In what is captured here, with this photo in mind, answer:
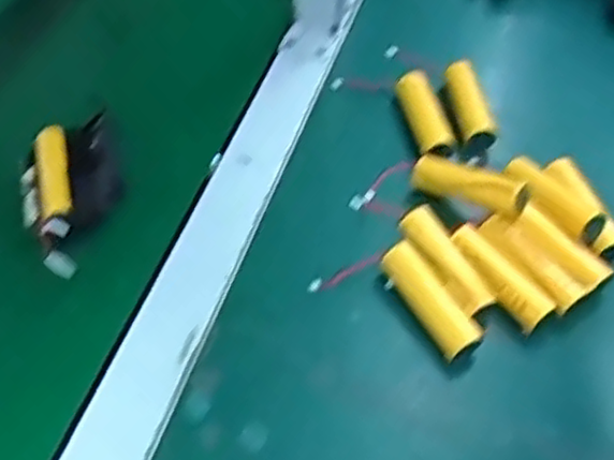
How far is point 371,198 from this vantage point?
0.46 meters

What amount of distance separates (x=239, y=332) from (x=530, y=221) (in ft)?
0.62

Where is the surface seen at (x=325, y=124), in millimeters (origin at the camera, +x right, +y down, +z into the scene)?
(13, -74, 527)

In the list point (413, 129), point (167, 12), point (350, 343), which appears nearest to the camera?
point (350, 343)

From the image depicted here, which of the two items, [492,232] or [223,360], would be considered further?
[492,232]

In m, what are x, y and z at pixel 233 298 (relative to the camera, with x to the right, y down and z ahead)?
(-0.043, 0.040, 0.432)

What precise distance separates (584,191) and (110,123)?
0.69 meters

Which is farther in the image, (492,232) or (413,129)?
(413,129)

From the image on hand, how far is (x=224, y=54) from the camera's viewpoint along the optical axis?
0.92 meters

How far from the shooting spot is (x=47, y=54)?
978mm

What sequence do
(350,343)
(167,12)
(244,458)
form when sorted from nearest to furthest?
(244,458), (350,343), (167,12)

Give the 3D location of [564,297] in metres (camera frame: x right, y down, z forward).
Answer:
(0.147, 0.039, 0.433)

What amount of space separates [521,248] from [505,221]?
0.063 feet

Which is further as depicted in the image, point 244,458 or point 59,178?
point 59,178

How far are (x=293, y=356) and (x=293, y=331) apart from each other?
15 mm

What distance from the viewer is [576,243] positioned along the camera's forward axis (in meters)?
0.45

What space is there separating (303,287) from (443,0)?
35.8 cm

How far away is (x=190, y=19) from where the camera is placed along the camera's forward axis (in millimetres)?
922

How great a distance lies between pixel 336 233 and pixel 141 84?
599 mm

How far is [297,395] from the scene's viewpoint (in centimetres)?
40.6

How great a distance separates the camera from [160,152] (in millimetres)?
999

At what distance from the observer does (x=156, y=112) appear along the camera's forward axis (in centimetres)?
97.9

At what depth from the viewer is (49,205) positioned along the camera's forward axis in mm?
443
